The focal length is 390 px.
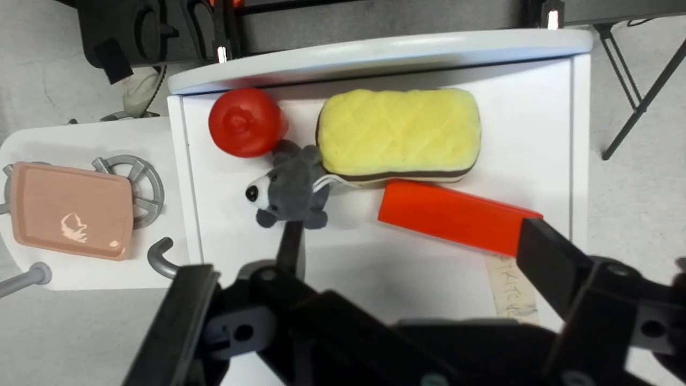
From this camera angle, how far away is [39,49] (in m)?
1.108

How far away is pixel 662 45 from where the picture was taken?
0.967 metres

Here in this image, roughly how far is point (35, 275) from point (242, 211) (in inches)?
26.27

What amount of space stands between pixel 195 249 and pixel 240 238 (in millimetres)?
34

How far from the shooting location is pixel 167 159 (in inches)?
25.96

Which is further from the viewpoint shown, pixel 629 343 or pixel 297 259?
pixel 297 259

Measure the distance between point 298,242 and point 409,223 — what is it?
11.6 centimetres

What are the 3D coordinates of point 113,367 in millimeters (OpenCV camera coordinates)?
(-730, 560, 1260)

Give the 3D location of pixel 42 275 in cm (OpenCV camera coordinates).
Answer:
(-54.1, 14.9, 71.1)

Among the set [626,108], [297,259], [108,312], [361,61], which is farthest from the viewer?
[108,312]

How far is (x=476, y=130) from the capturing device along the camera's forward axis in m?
0.201

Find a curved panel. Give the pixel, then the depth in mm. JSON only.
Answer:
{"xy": [386, 53], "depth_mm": 189}

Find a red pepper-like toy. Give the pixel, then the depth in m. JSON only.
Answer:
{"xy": [244, 124], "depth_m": 0.207}

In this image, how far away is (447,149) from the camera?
0.197 m

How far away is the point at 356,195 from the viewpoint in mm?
254

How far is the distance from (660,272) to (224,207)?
4.002 ft

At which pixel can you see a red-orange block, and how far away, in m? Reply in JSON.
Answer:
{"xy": [455, 214], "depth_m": 0.233}

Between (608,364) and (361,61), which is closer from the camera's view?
(608,364)

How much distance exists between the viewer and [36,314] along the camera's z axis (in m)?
1.269

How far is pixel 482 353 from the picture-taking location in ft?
0.284

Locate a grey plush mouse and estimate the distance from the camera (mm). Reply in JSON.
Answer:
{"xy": [294, 185], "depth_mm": 205}
